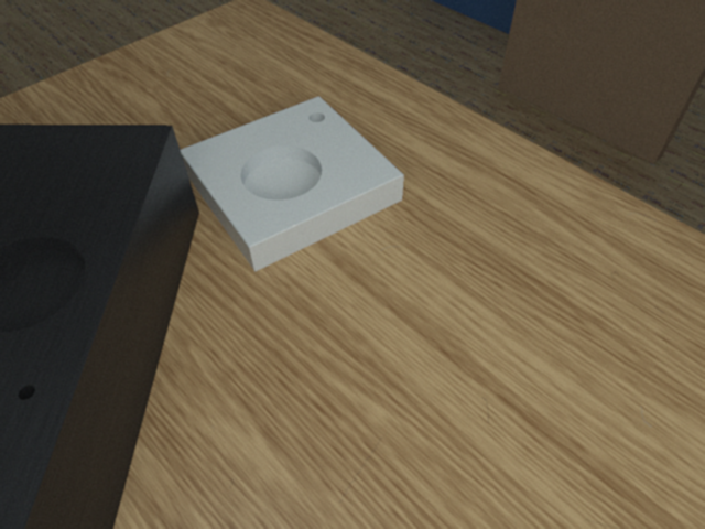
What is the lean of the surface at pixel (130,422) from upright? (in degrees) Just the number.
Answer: 0
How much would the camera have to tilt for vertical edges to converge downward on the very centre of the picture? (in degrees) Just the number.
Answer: 39
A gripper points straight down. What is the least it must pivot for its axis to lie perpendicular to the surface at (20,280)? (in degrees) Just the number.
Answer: 0
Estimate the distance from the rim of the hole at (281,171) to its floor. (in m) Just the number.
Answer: 0.01
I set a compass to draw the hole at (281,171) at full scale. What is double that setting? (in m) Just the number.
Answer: 0.04
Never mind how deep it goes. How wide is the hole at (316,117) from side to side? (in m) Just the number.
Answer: 0.01
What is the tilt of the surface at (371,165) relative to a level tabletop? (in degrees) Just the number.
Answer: 0
